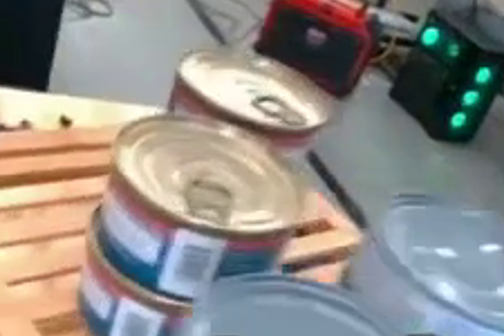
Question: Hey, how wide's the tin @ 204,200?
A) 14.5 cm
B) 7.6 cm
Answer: B

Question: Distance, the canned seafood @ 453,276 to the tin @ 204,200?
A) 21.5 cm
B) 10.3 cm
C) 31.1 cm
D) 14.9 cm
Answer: B

